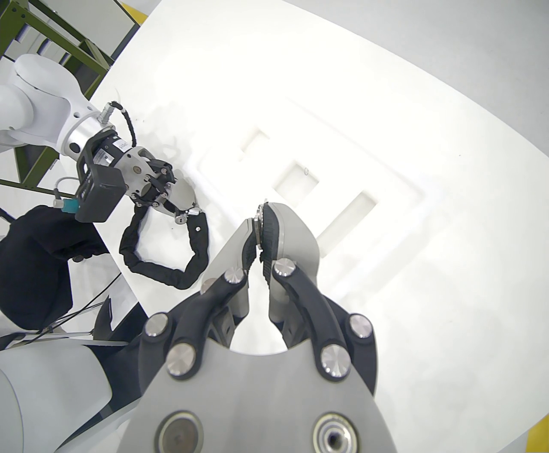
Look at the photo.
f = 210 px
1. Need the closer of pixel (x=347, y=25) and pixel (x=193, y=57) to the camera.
Pixel (x=347, y=25).
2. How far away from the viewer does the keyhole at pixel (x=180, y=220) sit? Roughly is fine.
0.35 meters.
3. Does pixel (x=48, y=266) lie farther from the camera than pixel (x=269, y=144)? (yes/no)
Yes.
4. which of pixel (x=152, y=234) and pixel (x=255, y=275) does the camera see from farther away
Pixel (x=152, y=234).
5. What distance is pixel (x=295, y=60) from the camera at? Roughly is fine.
0.32 meters.
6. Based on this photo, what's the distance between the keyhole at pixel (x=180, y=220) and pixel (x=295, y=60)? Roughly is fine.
0.33 meters.
